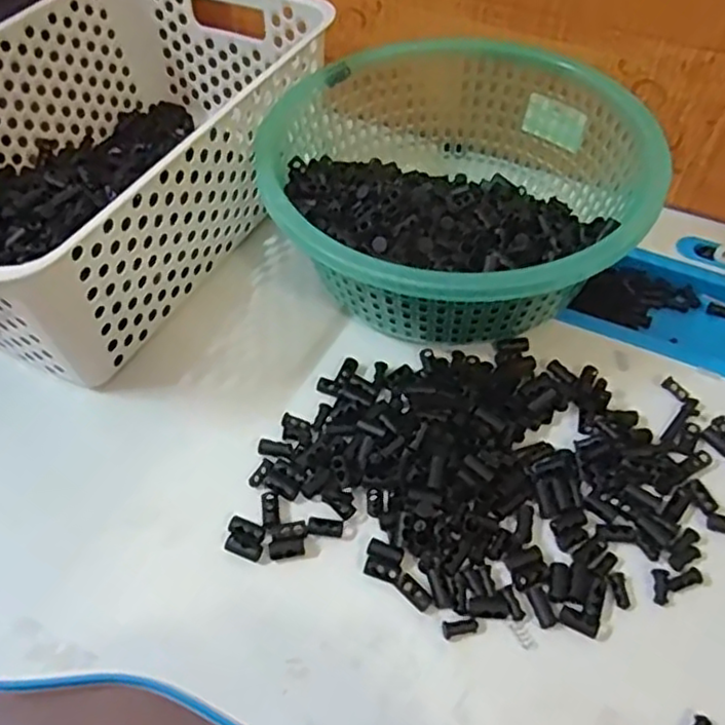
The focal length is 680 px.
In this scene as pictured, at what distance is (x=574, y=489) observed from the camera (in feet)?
1.177

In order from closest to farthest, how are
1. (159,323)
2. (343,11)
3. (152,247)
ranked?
(152,247)
(159,323)
(343,11)

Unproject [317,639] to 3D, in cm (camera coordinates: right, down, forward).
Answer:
(-2.1, 13.0, 31.9)

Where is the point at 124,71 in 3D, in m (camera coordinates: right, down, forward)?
(-0.196, -0.240, 0.562)

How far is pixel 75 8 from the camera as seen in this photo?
511mm

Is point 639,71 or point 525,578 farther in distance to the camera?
point 639,71

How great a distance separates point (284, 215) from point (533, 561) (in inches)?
8.96

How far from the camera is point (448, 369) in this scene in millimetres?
408

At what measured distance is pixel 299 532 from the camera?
34.9cm

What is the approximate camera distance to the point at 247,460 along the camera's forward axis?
0.373m

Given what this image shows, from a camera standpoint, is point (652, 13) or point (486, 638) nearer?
point (486, 638)

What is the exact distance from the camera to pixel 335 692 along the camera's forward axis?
1.002ft

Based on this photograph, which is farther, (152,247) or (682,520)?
(152,247)

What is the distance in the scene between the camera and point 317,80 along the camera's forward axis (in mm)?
465

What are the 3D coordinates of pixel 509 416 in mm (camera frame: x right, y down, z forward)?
(81, 30, 376)

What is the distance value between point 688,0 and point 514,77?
0.116 m

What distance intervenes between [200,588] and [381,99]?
0.359 metres

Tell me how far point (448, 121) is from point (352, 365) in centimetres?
22.8

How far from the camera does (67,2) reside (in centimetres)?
50.4

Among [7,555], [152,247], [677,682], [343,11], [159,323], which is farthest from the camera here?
[343,11]

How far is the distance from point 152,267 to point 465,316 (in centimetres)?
18.2

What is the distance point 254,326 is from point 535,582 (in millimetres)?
231

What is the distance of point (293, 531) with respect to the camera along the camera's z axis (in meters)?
0.348
